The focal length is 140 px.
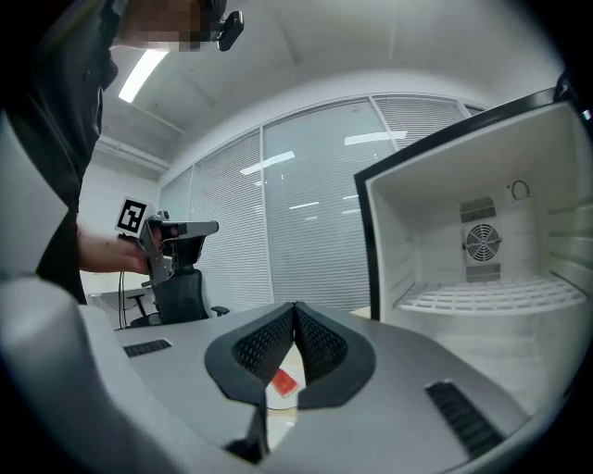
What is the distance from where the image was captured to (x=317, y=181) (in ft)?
3.351

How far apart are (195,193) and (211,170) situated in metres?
0.361

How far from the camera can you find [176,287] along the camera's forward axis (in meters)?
1.070

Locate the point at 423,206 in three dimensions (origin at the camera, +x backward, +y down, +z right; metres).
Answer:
(-0.293, -0.078, 0.339)

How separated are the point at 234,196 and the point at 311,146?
2.747 ft

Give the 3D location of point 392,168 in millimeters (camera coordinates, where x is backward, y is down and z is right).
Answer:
(-187, -110, 155)

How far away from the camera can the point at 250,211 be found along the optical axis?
1.186 meters

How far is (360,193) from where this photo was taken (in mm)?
244

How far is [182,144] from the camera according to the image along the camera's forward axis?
70.27 inches

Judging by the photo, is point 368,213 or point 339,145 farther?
point 339,145

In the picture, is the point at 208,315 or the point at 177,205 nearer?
the point at 208,315

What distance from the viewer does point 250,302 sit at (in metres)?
1.120

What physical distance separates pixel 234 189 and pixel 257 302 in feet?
3.506

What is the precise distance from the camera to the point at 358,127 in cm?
94.0

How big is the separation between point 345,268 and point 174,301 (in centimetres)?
153.3

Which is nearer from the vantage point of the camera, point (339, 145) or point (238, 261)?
point (339, 145)

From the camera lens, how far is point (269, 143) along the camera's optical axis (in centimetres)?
119.6
